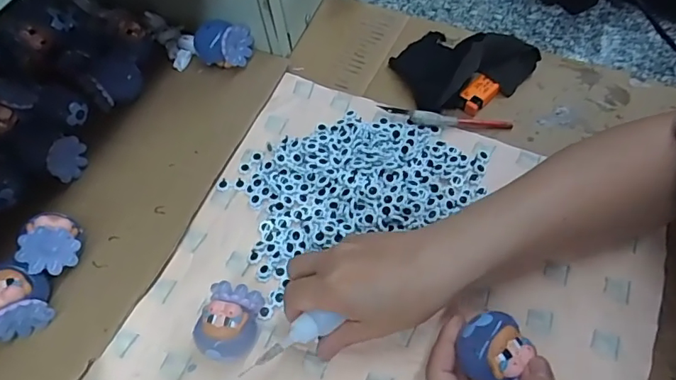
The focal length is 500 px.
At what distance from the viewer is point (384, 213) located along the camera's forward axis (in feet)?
1.28

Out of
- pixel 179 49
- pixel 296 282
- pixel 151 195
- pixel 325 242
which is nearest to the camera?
pixel 296 282

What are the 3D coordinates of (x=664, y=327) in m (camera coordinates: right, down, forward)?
(0.229, 0.097, 0.346)

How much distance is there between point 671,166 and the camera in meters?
0.32

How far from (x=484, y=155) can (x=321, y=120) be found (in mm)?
151

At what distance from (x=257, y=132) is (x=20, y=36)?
8.63 inches

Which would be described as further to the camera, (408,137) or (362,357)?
(408,137)

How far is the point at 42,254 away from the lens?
1.176 ft

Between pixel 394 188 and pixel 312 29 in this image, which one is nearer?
pixel 394 188

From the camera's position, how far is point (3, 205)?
0.41 m

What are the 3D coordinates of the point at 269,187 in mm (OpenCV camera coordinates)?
(-57, -2, 424)

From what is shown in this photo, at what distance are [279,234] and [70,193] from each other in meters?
0.18

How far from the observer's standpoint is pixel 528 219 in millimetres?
316

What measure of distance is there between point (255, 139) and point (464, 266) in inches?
9.32

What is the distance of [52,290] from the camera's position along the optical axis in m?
0.38

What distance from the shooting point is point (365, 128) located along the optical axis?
0.44 meters

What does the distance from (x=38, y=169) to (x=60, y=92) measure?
0.07 m

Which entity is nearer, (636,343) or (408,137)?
(636,343)

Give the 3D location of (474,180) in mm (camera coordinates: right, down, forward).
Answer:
(114, -8, 419)

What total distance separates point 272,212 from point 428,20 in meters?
0.27

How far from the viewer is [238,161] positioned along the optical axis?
449mm

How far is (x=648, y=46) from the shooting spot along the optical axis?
490 mm

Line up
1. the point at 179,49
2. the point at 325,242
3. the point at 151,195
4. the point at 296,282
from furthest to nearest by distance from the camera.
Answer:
the point at 179,49, the point at 151,195, the point at 325,242, the point at 296,282
